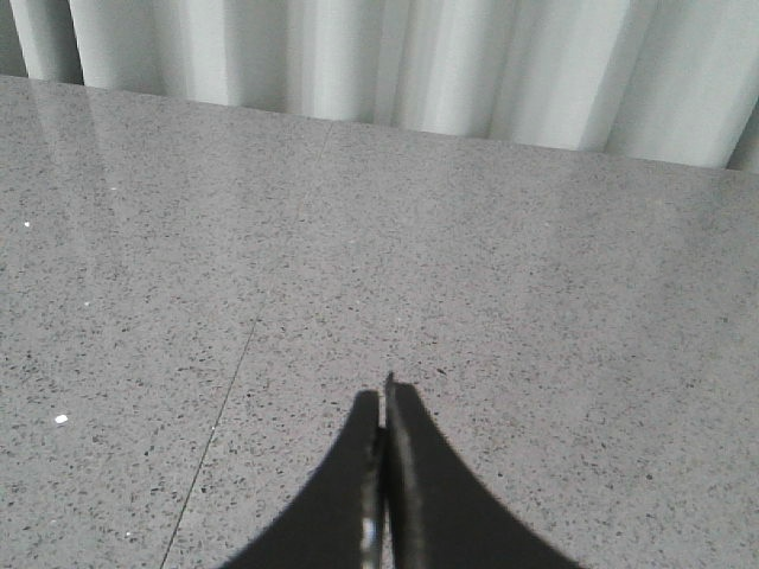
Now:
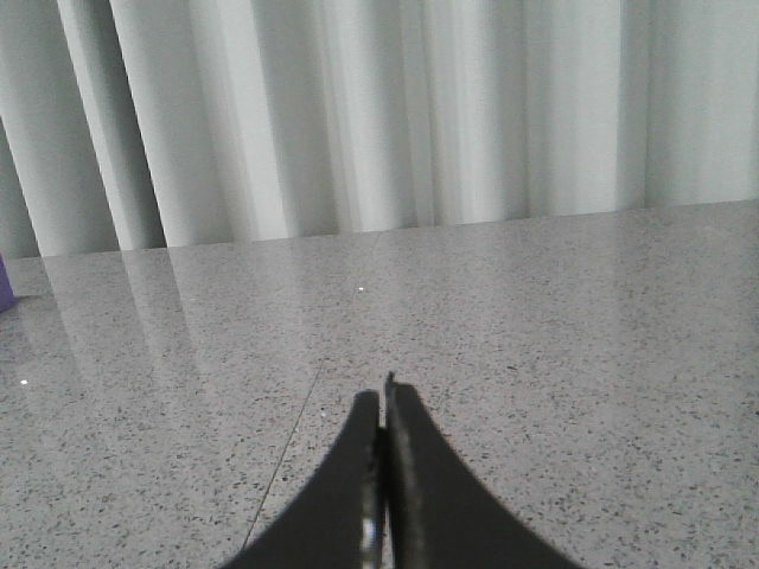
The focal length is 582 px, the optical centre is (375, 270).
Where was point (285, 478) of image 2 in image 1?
[204, 489]
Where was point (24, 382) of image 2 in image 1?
out of view
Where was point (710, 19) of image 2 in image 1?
out of view
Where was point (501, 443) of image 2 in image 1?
hidden
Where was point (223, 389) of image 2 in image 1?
[145, 345]
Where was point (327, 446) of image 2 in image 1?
[250, 451]
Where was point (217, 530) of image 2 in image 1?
[132, 551]
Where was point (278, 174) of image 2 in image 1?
[225, 32]
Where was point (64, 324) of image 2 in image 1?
out of view
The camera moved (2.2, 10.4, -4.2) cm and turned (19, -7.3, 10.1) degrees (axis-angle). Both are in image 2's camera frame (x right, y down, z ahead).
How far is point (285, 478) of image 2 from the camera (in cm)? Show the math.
In image 1: (204, 489)
Lens distortion: small
Without the rotation = (204, 489) rotated by (-19, 7.3, -10.1) degrees = (321, 768)
Parallax in y = 768 - 478 = 290 px
Pixels from centre = 768 - 270 = 498 px
Depth = (focal length * move down - pixels from centre * move ahead) / parallax = (582 * 10.4 - 498 * (-4.2)) / 290 = (6052.8 - (-2091.6)) / 290 = 8144.4 / 290 = 28.1 cm
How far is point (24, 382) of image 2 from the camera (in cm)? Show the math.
In image 1: out of view, so can't triangulate
Depth ~ 41.9 cm
